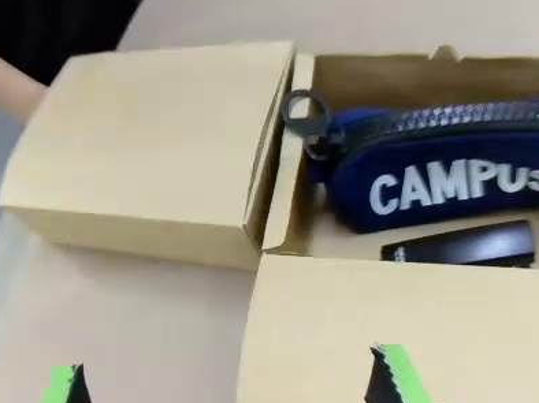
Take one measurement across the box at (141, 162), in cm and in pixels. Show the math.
Actual size ≈ 19.0 cm
Edge pixels: (129, 252), (156, 51)
Apparent size = √((156 - 129)² + (252 - 51)²) = 203 px
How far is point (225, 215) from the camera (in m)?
0.34
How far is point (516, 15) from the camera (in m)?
0.43
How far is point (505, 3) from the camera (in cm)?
44.3
